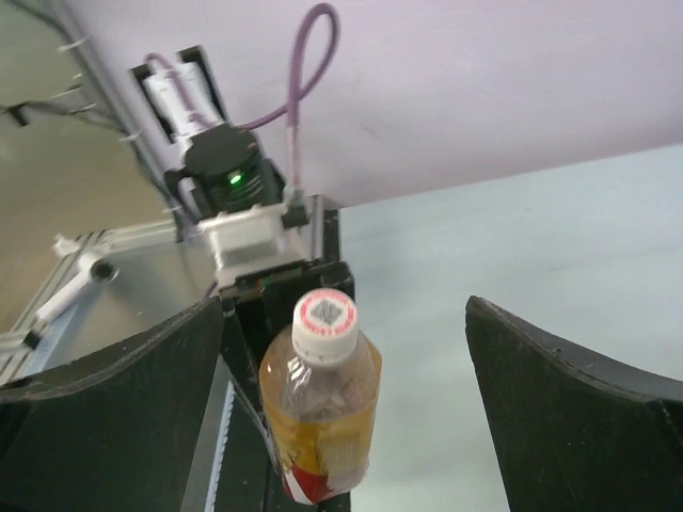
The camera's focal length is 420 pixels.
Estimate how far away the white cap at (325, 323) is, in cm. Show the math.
Real size: about 3.6 cm
Edge pixels: (325, 288), (325, 365)
Apparent size = 365 - 288 = 77 px
Distance from the camera = focal length * real size / apparent size = 420 * 3.6 / 77 = 19.6 cm
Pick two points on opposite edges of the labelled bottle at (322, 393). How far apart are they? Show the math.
Real size: about 6.3 cm
Edge pixels: (265, 409), (379, 379)
Apparent size = sqrt((379 - 265)^2 + (409 - 379)^2) = 118 px
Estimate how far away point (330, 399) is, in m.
0.206
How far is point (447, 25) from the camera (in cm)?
65.3
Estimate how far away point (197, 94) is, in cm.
47.8
